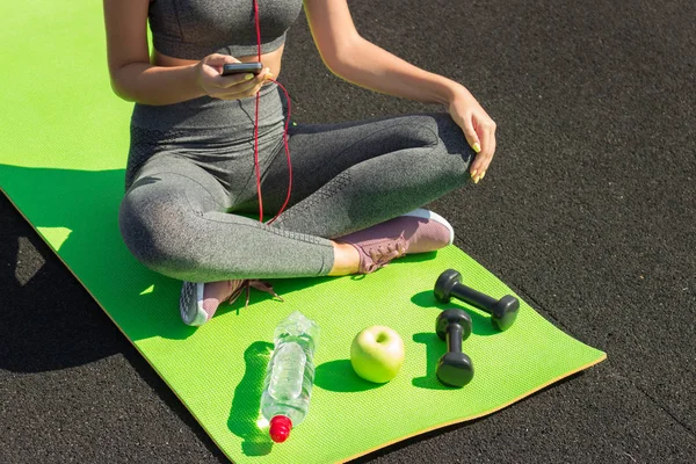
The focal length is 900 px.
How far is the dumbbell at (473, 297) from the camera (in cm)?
266.8
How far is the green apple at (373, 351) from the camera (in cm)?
240.6
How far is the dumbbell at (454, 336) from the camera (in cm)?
247.9
